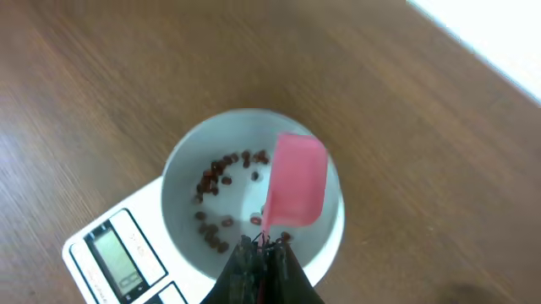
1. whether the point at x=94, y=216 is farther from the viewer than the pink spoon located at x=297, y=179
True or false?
true
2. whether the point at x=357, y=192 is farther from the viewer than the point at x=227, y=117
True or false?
true
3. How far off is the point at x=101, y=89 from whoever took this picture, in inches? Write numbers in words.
twelve inches
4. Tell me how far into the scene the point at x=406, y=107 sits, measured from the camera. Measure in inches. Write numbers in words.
thirteen inches
